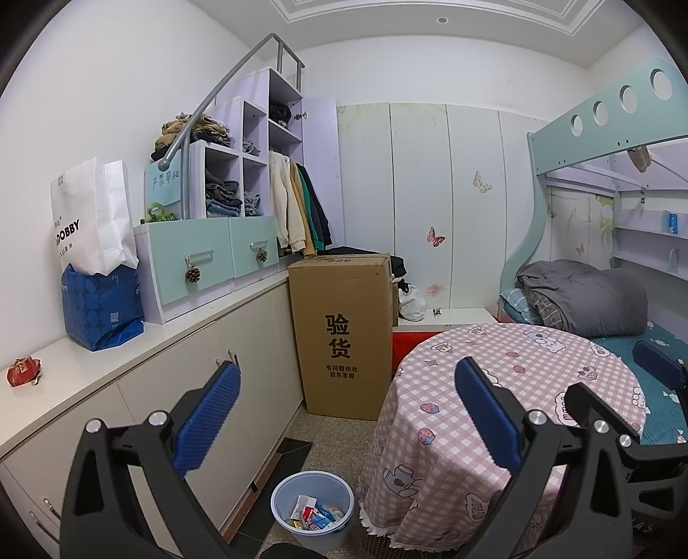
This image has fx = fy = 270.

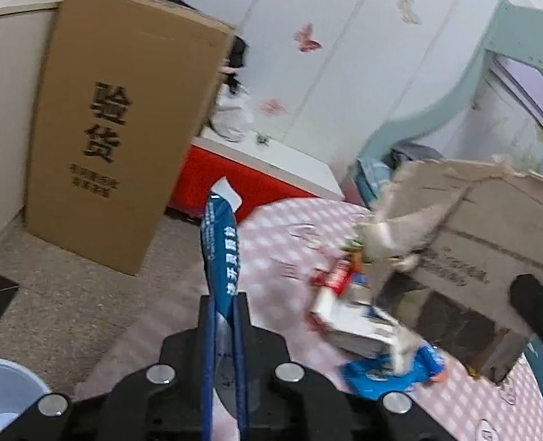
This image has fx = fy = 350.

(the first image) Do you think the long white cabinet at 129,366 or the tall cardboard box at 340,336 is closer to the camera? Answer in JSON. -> {"value": "long white cabinet"}
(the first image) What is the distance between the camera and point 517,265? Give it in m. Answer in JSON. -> {"value_m": 1.541}
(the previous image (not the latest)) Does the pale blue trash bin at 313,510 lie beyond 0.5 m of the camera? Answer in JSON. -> {"value": true}
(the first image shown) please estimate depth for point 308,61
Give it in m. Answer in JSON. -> {"value_m": 1.490}
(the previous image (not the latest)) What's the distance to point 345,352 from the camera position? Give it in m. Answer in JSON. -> {"value_m": 1.196}
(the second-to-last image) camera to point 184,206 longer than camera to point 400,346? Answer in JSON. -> {"value": false}
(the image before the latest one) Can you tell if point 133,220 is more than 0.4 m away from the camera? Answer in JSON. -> {"value": true}
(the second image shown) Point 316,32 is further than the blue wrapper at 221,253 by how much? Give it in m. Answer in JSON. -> {"value_m": 1.187}
